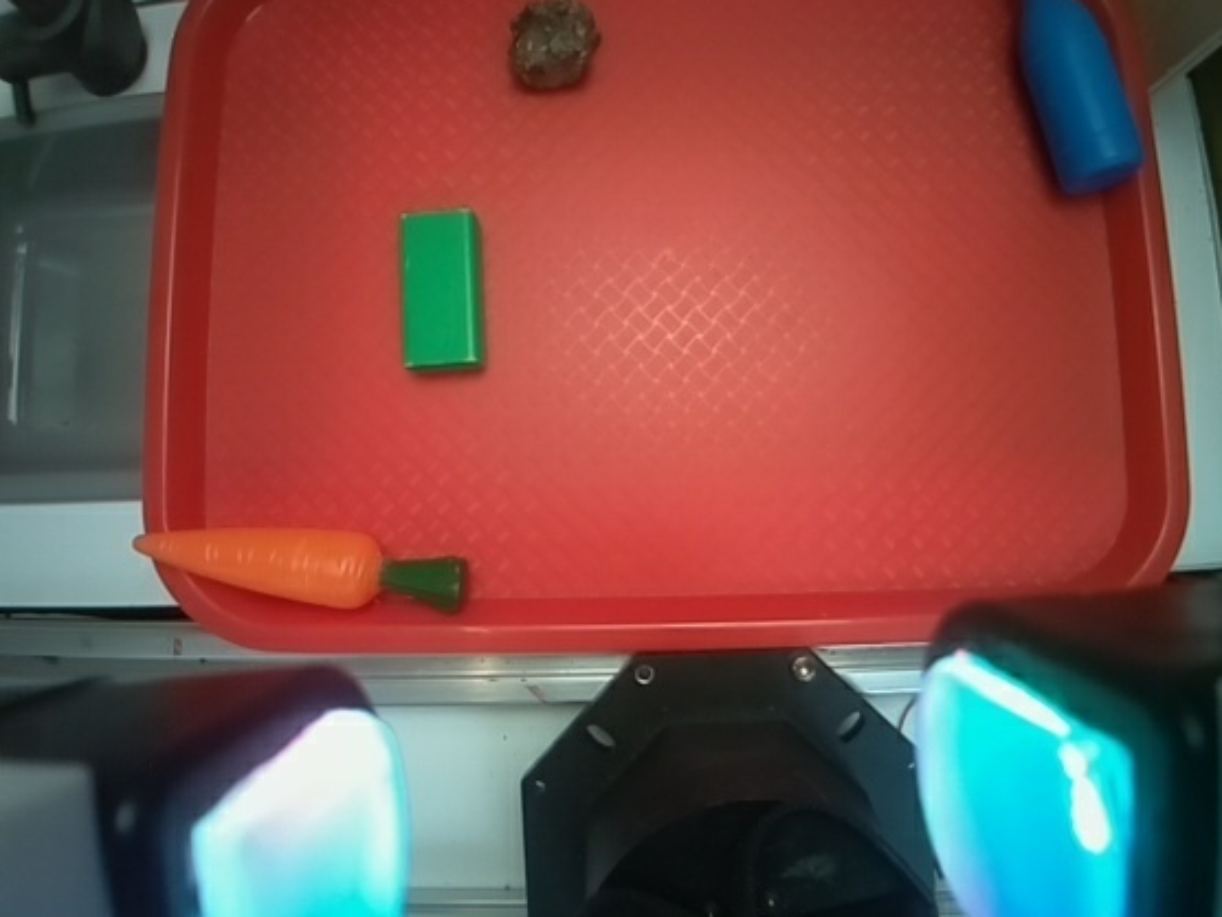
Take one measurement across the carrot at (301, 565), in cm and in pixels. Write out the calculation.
True size ~ 2.6 cm
Edges: (298, 602), (305, 530)
Size in the image = sqrt((305 - 298)**2 + (602 - 530)**2) = 72 px
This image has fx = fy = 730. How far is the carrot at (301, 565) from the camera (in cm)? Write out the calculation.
Distance from the camera = focal length * true size / size in the image = 730 * 2.6 / 72 = 26.4 cm
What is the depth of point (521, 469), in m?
0.279
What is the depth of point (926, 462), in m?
0.283
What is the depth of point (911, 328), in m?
0.287
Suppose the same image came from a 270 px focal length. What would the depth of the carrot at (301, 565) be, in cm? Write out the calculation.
Distance from the camera = focal length * true size / size in the image = 270 * 2.6 / 72 = 9.8 cm
